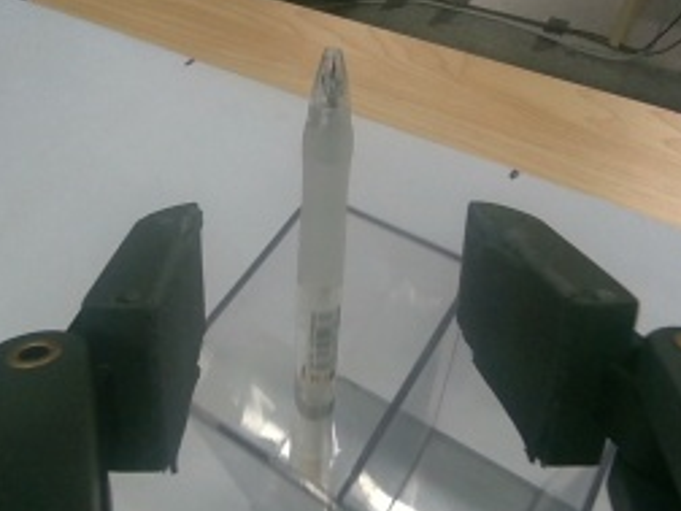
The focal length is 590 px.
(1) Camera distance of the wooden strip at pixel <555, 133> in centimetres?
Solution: ~33.1 centimetres
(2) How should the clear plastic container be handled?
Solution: Gently, to avoid scratching or cracking it
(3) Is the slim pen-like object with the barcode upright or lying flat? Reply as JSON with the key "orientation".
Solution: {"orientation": "upright"}
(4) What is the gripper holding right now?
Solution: Nothing
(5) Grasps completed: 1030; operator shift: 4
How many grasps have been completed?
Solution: 1030 grasps
